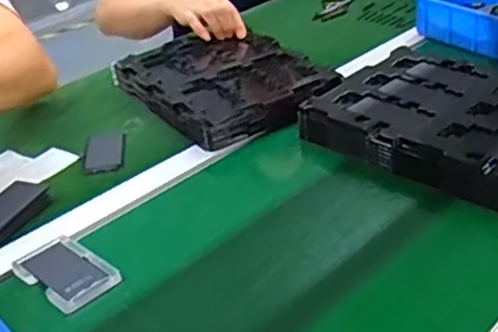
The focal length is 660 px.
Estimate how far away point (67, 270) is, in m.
0.622
